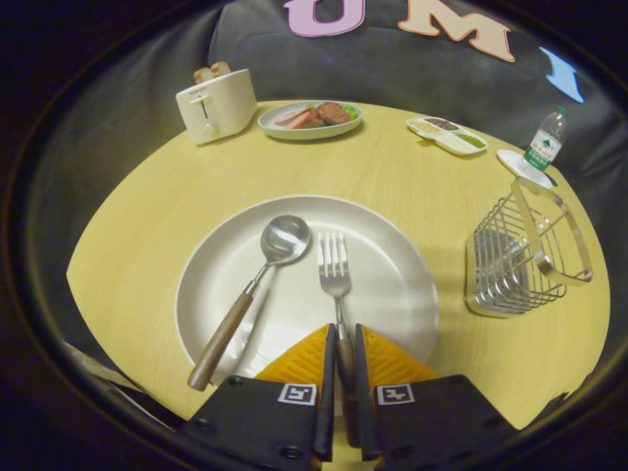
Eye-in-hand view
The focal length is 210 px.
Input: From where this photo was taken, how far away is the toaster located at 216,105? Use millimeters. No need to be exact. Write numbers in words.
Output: Three hundred seven millimetres
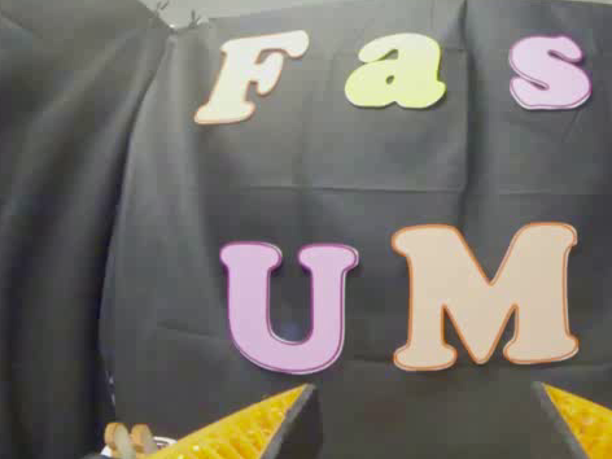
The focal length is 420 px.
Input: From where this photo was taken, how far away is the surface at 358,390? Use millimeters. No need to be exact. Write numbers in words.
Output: Seven hundred eighty-nine millimetres
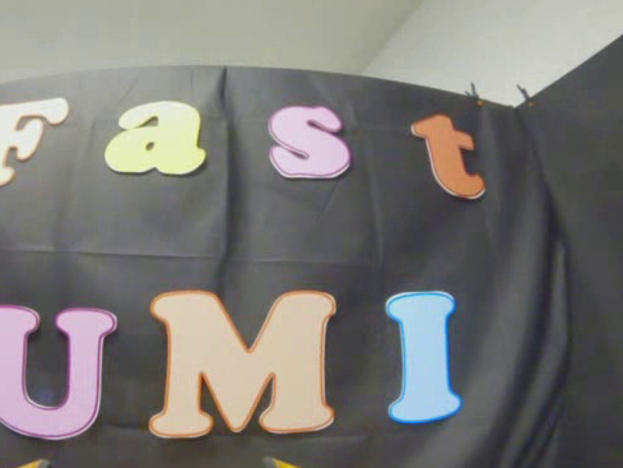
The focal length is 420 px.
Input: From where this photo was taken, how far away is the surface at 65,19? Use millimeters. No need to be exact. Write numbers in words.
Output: Two thousand thirty millimetres
